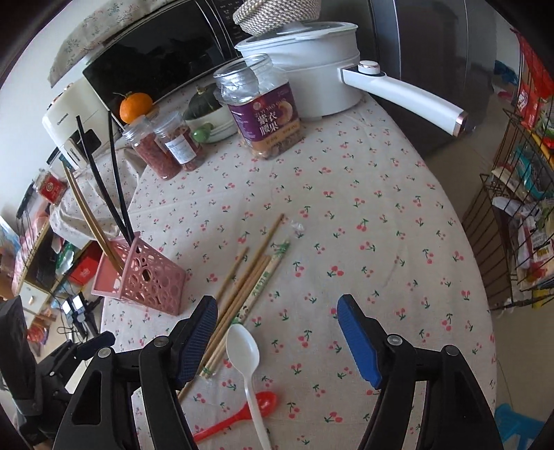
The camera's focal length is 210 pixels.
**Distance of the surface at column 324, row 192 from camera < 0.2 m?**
Nope.

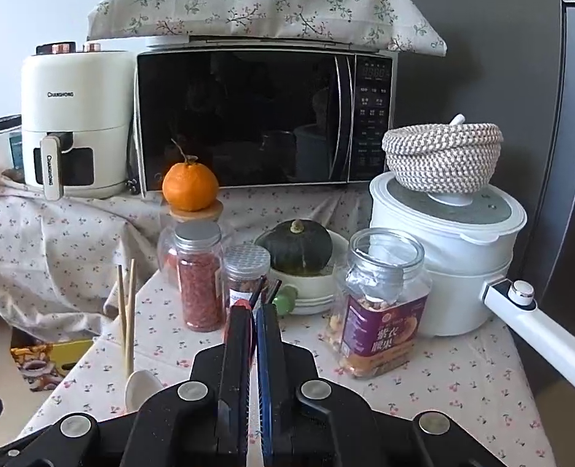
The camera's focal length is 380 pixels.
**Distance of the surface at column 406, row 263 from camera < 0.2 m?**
Nope.

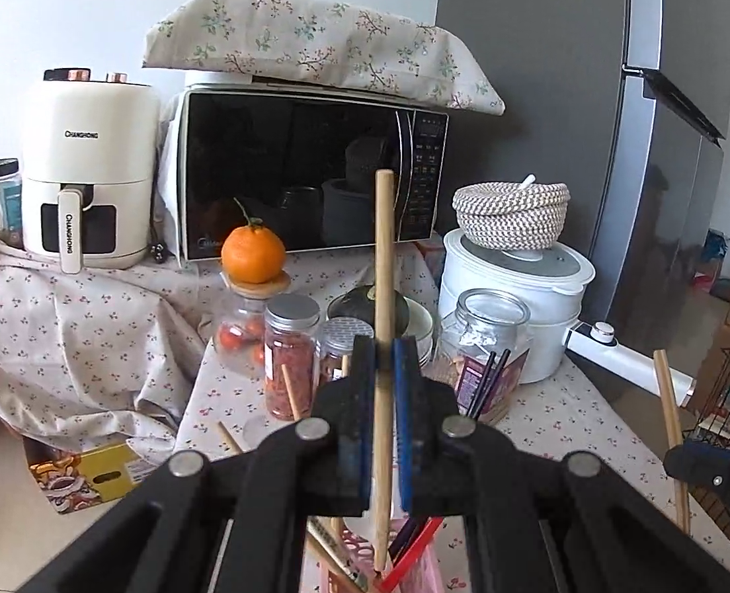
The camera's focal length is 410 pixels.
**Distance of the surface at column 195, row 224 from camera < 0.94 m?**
Yep.

